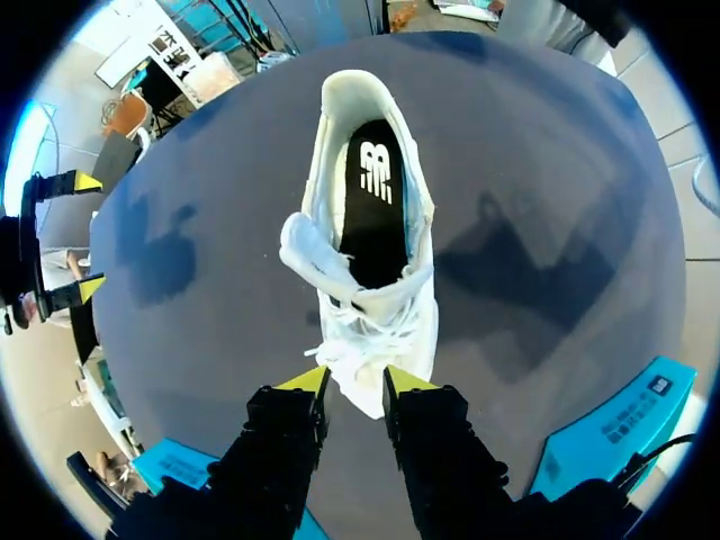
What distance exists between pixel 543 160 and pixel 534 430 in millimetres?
353

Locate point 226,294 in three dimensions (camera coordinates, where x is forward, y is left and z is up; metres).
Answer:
(0.269, 0.167, -0.024)

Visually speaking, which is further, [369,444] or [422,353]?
[369,444]

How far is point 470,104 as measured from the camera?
0.211 m

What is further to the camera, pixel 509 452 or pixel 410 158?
pixel 509 452

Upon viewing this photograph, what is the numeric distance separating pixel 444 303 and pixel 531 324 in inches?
4.34

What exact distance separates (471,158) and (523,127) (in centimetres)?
10.2

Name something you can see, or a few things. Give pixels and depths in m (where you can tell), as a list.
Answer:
- tongue (317,253)
- black insole (377,197): 0.198 m

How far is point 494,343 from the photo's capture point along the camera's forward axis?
218 mm

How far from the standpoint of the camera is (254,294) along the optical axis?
0.261m

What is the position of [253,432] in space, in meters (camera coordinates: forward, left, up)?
(0.065, 0.037, -0.055)

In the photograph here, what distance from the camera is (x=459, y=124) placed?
0.216 meters

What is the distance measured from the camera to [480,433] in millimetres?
219

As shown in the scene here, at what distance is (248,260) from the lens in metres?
0.262

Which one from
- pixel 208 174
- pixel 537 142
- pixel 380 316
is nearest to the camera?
pixel 380 316

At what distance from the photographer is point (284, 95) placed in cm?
25.0

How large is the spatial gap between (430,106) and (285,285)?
0.887 ft

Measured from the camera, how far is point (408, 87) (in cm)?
22.3
